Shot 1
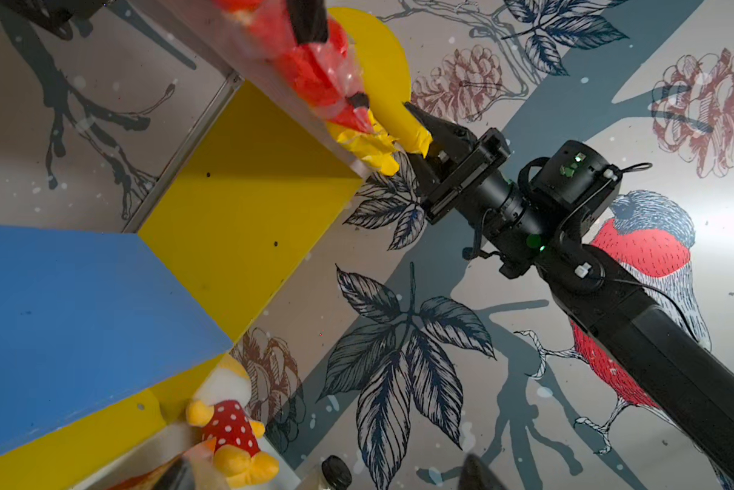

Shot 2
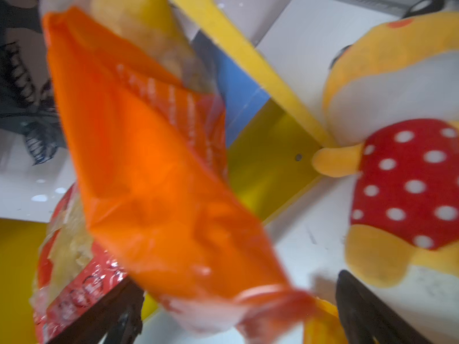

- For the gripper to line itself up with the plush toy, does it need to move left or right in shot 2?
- right
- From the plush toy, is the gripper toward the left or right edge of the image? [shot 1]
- right
